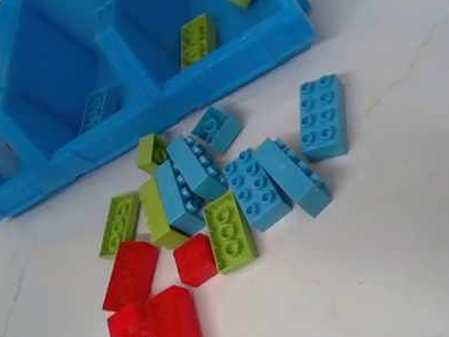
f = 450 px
Considering only the image's vertical axis, the way the green brick near [232, 240] lies from the light blue lego near [292, 174] is down.
to get centred horizontally in the frame, the light blue lego near [292, 174] needs to go left.
